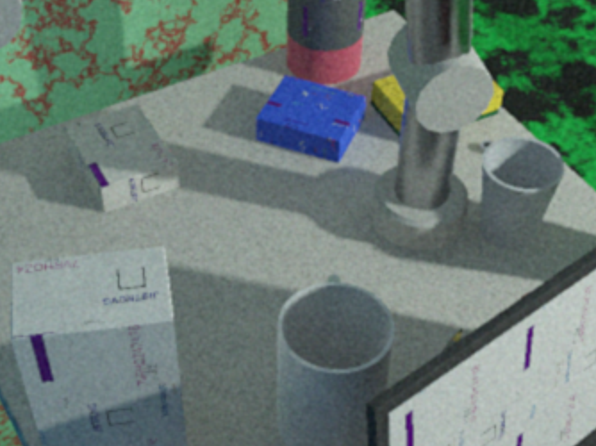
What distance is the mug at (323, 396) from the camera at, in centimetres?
68.3
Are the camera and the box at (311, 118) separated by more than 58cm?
Yes.
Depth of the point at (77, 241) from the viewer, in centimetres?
89.2
